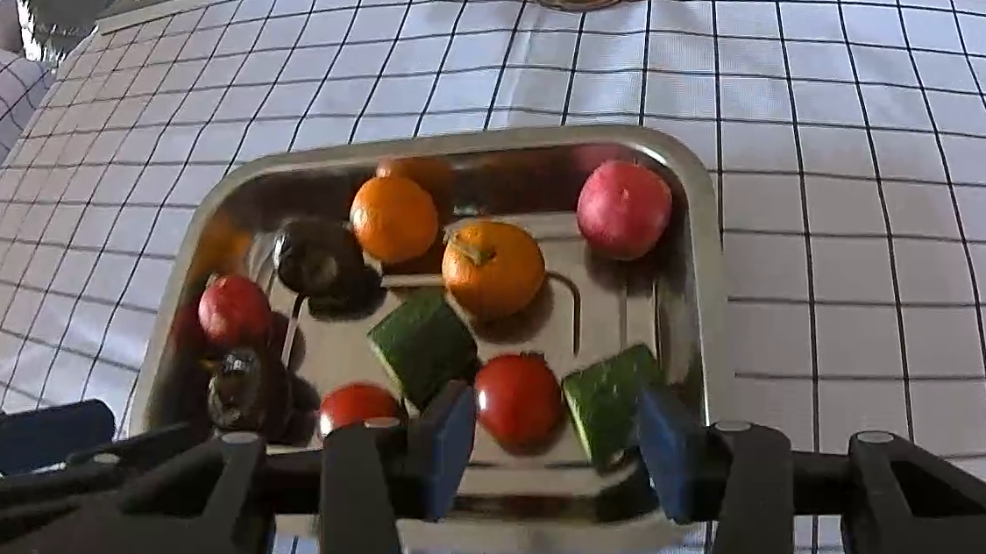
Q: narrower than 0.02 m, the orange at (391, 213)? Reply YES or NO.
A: NO
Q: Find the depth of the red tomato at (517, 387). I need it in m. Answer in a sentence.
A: The depth of the red tomato at (517, 387) is 0.238 m.
